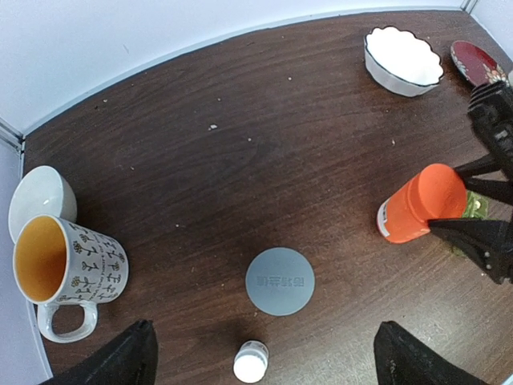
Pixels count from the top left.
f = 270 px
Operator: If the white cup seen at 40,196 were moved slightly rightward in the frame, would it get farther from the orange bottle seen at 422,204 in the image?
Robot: No
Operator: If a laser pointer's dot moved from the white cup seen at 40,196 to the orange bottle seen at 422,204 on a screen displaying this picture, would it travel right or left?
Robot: Right
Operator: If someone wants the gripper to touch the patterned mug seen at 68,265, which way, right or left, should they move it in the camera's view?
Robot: Left
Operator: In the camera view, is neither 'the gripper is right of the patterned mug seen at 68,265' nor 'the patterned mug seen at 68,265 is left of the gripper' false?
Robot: Yes
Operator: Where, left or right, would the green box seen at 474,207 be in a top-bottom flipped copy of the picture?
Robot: Right
